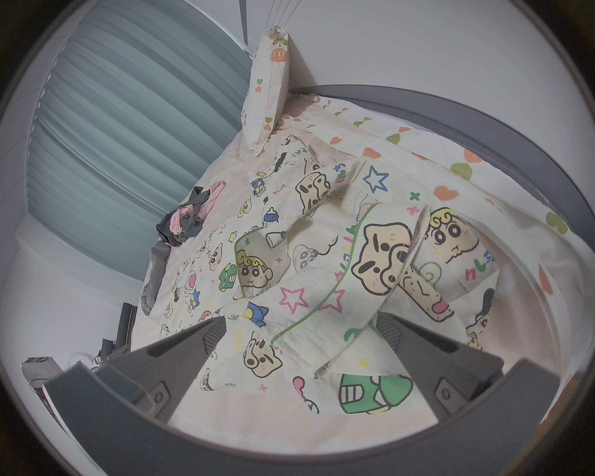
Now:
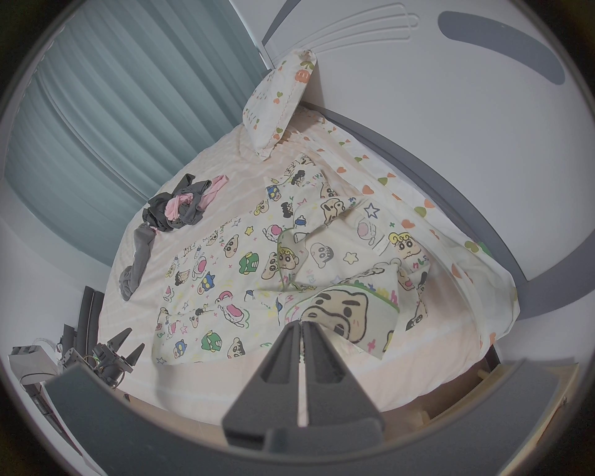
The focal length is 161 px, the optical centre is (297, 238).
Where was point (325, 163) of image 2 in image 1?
[317, 138]
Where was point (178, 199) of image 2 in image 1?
[179, 212]
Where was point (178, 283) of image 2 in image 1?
[176, 299]
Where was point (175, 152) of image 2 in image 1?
[189, 168]
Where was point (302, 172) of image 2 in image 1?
[285, 154]
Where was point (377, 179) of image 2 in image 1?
[385, 139]
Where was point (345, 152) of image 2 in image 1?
[342, 121]
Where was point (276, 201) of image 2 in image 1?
[259, 197]
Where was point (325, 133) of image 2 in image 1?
[320, 109]
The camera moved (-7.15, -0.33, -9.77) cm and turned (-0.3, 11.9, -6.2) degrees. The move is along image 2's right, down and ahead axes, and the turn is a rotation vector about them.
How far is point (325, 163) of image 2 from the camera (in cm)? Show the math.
In image 1: (317, 138)
Lens distortion: too large to triangulate
Depth by eye ~ 38.7 cm
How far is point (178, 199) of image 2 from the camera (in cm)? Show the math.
In image 1: (179, 212)
Lens distortion: too large to triangulate
Depth by eye ~ 48.9 cm
